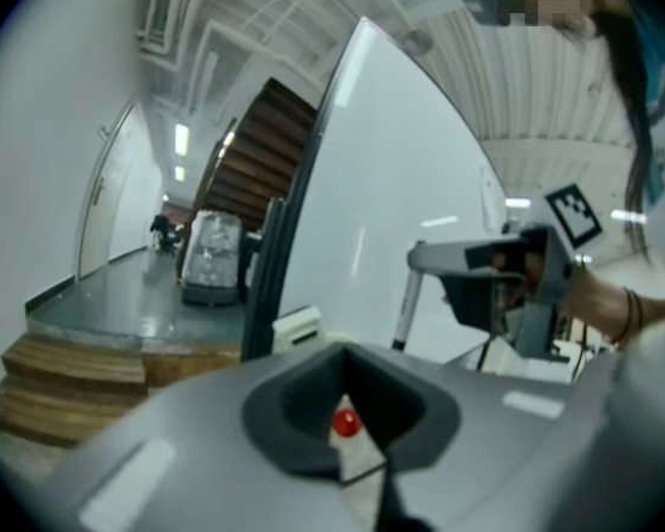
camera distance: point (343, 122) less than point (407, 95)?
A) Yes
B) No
A

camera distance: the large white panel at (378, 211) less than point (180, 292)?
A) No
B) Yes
B

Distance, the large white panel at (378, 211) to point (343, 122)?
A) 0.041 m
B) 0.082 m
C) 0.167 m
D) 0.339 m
C

